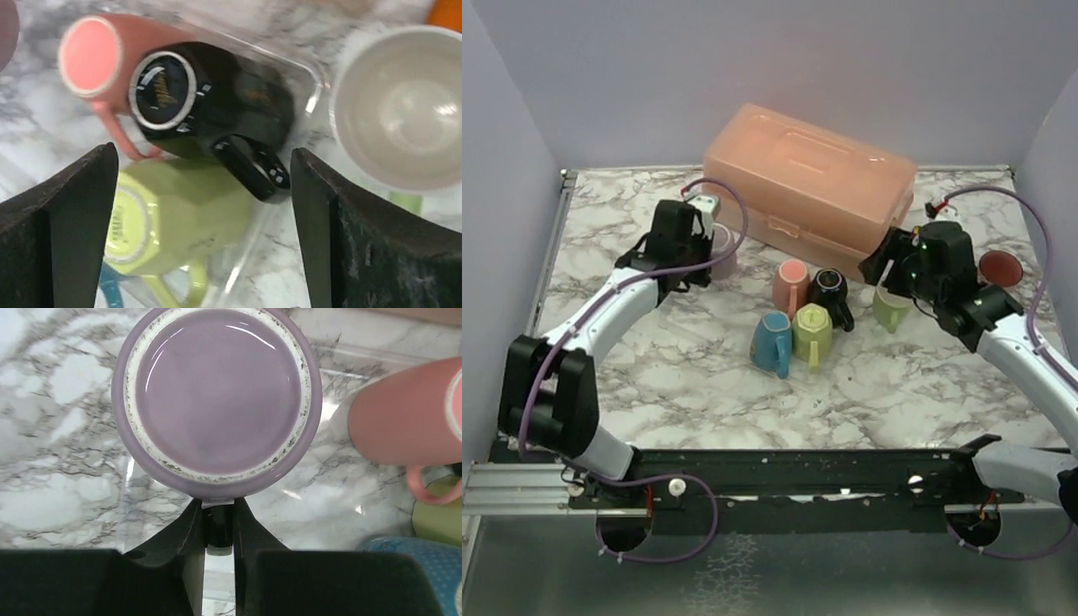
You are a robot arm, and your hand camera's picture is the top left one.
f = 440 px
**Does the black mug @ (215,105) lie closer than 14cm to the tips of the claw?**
yes

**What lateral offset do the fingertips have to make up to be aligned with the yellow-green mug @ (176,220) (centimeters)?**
2.0cm to the left, roughly.

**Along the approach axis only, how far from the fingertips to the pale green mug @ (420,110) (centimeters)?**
Around 10.4cm forward.

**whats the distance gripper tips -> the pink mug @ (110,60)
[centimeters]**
That's about 16.3cm.

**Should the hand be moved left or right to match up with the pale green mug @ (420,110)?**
Right, judging by the image.

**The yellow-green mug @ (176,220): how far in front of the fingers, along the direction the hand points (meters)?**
Around 0.035m to go.

